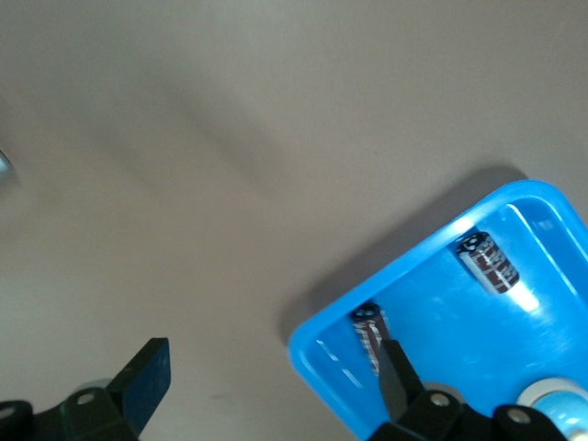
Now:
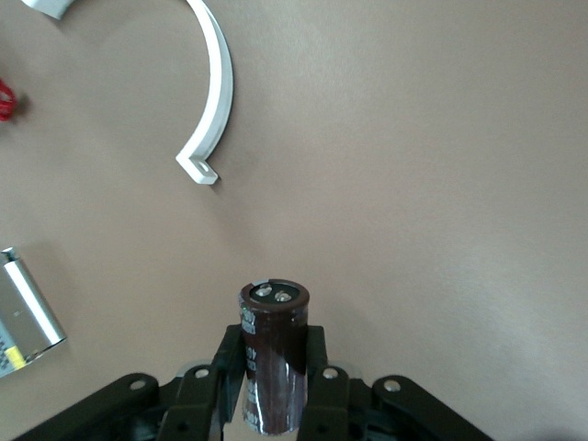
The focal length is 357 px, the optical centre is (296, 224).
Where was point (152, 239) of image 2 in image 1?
[73, 35]
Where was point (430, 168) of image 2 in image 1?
out of view
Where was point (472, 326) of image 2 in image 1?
[392, 66]
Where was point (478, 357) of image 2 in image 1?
[402, 98]
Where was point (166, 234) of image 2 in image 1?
[87, 27]
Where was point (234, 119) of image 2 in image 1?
out of view
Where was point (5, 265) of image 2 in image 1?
out of view
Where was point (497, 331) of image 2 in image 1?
[415, 66]
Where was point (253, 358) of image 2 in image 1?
moved
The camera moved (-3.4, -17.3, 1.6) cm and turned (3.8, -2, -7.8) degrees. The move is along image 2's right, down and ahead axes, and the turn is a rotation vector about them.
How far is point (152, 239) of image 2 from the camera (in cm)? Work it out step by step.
In image 1: (73, 35)
Lens distortion: small
With the camera's turn undone = (73, 35) rotated by (-3.8, 2, 7.8) degrees = (122, 42)
Parallax in y = 42 - 239 = -197 px
Pixels from centre = 42 - 224 = -182 px
Depth = (focal length * move down - pixels from centre * move ahead) / parallax = (357 * (-17.3) - (-182) * 1.6) / (-197) = (-6176.1 - (-291.2)) / (-197) = -5884.9 / (-197) = 29.9 cm
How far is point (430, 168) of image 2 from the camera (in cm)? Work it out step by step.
In image 1: out of view, so can't triangulate
Estimated depth ~ 25.4 cm
